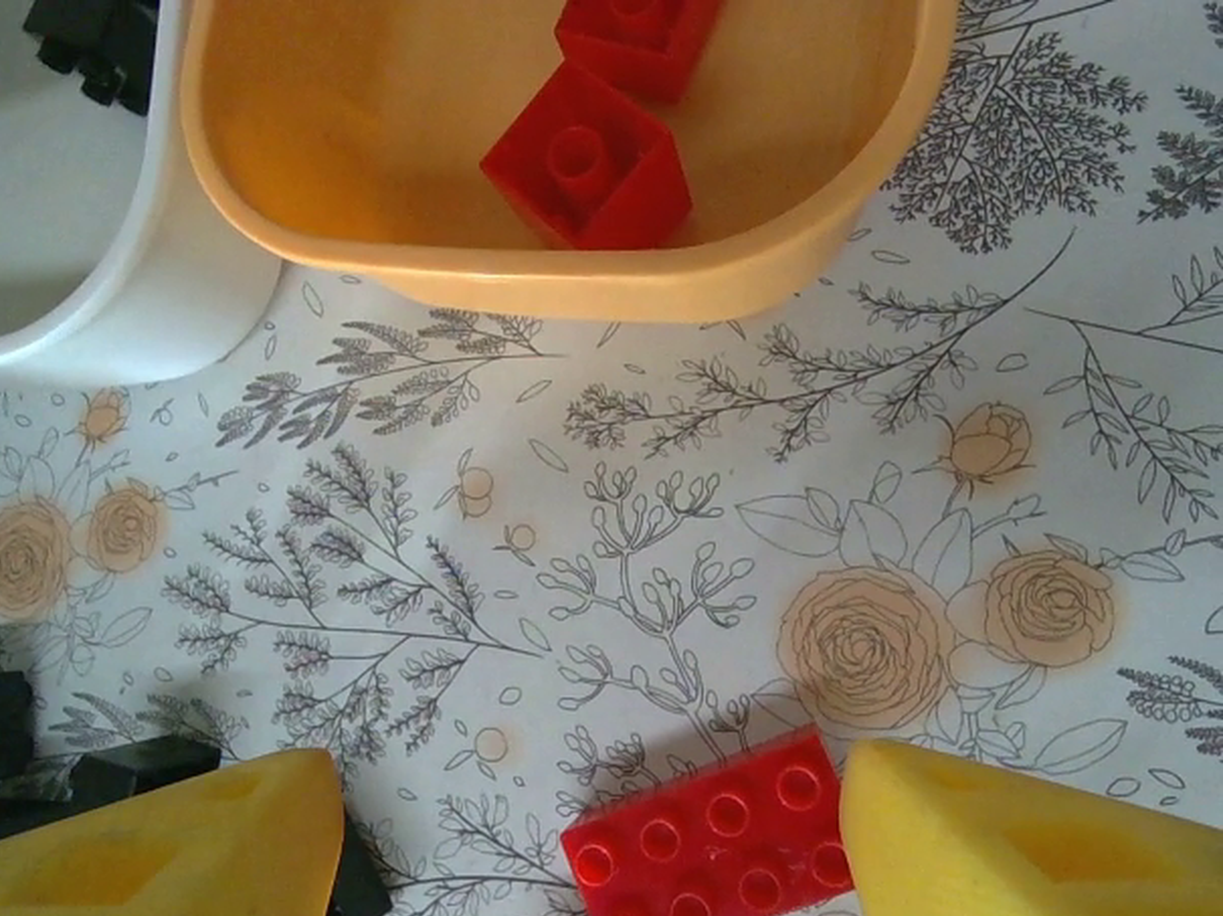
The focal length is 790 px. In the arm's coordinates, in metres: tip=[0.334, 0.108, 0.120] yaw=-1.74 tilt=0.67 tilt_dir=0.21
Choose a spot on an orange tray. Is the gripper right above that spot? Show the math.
Orange tray: at (536, 259)
Where the gripper would land: (709, 703)
Error right in the picture ≈ -0.019 m
Error up in the picture ≈ 0.087 m
Picture right, in the arm's axes = (cos(yaw), sin(yaw)) = (cos(-1.74), sin(-1.74)) = (-0.168, -0.986)
Picture up, in the arm's axes = (-sin(yaw), cos(yaw)) = (0.986, -0.168)
Move = error right * picture right + error up * picture up = -0.019 * (-0.168, -0.986) + 0.087 * (0.986, -0.168) = (0.089, 0.004) m
Target = tip + move = (0.334, 0.108) + (0.089, 0.004) = (0.423, 0.112) m
Length of the move = sqrt(0.089^2 + 0.004^2) = 0.089 m
Lined up (within 0.02 m)? 0.089 >= 0.02, so no
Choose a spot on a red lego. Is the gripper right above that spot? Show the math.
Red lego: at (720, 846)
Where the gripper would land: (709, 703)
Error right in the picture ≈ 0.004 m
Error up in the picture ≈ -0.028 m
Picture right, in the arm's axes = (cos(yaw), sin(yaw)) = (cos(-1.74), sin(-1.74)) = (-0.168, -0.986)
Picture up, in the arm's axes = (-sin(yaw), cos(yaw)) = (0.986, -0.168)
Move = error right * picture right + error up * picture up = 0.004 * (-0.168, -0.986) + (-0.028) * (0.986, -0.168) = (-0.028, 0.001) m
Target = tip + move = (0.334, 0.108) + (-0.028, 0.001) = (0.306, 0.109) m
Length of the move = sqrt((-0.028)^2 + 0.001^2) = 0.028 m
Lined up (within 0.02 m)? 0.028 >= 0.02, so no
